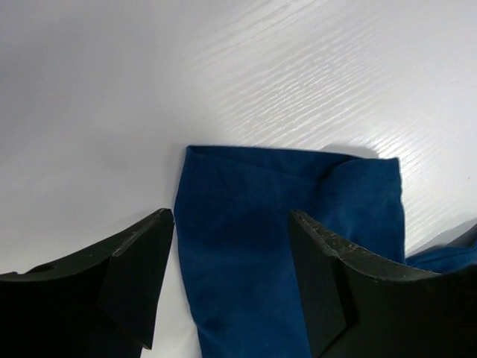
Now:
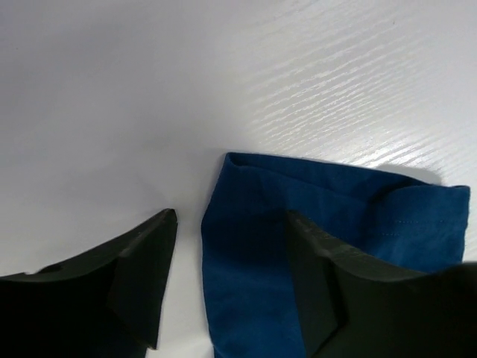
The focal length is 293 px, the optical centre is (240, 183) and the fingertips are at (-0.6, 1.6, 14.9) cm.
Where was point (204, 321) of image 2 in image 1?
[185, 303]
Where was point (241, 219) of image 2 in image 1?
[207, 203]
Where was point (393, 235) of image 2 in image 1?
[337, 204]
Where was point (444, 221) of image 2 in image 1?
[380, 188]
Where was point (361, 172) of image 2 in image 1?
[307, 155]
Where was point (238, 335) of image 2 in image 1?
[217, 313]
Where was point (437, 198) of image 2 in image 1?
[371, 169]
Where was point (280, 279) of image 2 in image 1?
[248, 255]
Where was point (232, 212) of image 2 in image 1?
[199, 197]
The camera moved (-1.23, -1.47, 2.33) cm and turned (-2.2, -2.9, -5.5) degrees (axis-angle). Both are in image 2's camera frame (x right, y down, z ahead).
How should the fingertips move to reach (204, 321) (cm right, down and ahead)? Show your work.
In image 1: (185, 303)
Lens distortion: small
Corrected for the turn = (185, 303) rotated by (2.2, 2.9, 5.5) degrees = (190, 284)
Shift in y = 284 - 321 = -37 px
Pixels from centre = 284 - 183 = 101 px
Depth = (focal length × move down - pixels from centre × move ahead) / shift = (293 × (-1.47) - 101 × 2.33) / (-37) = (-430.71 - 235.33) / (-37) = -666.04 / (-37) = 18.0 cm
Right of the camera = (x - centre x) × depth / focal length = (204 - 240) × 18.0 / 293 = -2.2 cm
Down from the camera = (y - centre y) × depth / focal length = (321 - 183) × 18.0 / 293 = 8.5 cm
Offset = (right, down, depth) - fingertips = (-2.2, 8.5, 18.0) - (-0.6, 1.6, 14.9) = (-1.6, 6.9, 3.1) cm
Between the fingers? no
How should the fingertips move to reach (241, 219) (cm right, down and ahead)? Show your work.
In image 1: (207, 203)
Lens distortion: small
Corrected for the turn = (207, 203) rotated by (2.2, 2.9, 5.5) degrees = (221, 189)
Shift in y = 189 - 219 = -30 px
Pixels from centre = 189 - 183 = 6 px
Depth = (focal length × move down - pixels from centre × move ahead) / shift = (293 × (-1.47) - 6 × 2.33) / (-30) = (-430.71 - 13.98) / (-30) = -444.69 / (-30) = 14.8 cm
Right of the camera = (x - centre x) × depth / focal length = (241 - 240) × 14.8 / 293 = 0.1 cm
Down from the camera = (y - centre y) × depth / focal length = (219 - 183) × 14.8 / 293 = 1.8 cm
Offset = (right, down, depth) - fingertips = (0.1, 1.8, 14.8) - (-0.6, 1.6, 14.9) = (0.7, 0.2, -0.1) cm
Between the fingers? yes
